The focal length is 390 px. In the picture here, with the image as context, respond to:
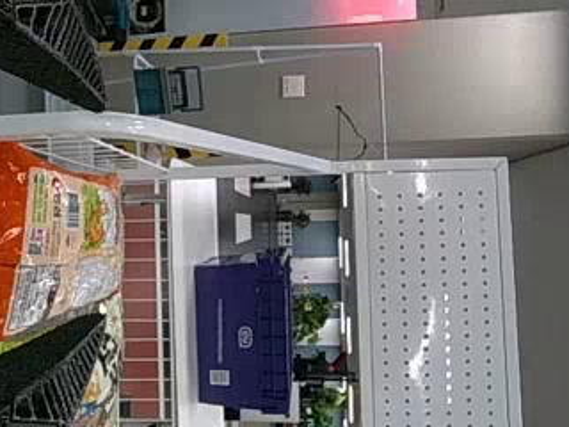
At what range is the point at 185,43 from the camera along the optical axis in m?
2.09

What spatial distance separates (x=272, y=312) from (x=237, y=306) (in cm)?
12.5

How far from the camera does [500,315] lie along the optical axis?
48.4cm

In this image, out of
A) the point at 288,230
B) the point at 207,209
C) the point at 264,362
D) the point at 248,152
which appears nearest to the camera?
the point at 248,152

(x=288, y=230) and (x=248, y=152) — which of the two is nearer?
(x=248, y=152)

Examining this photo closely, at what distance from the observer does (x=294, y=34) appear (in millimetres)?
2192

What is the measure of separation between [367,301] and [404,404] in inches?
5.42

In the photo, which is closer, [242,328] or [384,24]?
[242,328]

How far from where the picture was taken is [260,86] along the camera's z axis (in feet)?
7.11

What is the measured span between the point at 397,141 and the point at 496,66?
2.140ft

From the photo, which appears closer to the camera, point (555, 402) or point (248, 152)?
point (248, 152)

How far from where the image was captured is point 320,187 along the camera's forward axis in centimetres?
1079.6

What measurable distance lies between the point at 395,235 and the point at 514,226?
8.773 feet

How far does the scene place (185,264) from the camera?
1274 mm

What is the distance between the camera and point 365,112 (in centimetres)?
215.0

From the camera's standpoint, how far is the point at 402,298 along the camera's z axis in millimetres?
486

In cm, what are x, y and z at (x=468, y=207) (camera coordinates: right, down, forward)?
(22.6, -0.8, 48.8)

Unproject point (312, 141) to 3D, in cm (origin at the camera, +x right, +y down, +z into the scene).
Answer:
(15.0, -40.3, 216.6)

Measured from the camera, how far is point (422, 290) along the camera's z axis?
0.49m

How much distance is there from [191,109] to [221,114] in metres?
0.38

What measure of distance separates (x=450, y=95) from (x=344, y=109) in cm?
57.0

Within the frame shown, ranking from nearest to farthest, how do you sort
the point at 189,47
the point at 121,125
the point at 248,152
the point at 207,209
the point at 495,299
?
the point at 121,125 < the point at 248,152 < the point at 495,299 < the point at 207,209 < the point at 189,47

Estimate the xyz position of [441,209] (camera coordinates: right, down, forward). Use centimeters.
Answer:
(19.4, -0.6, 48.8)
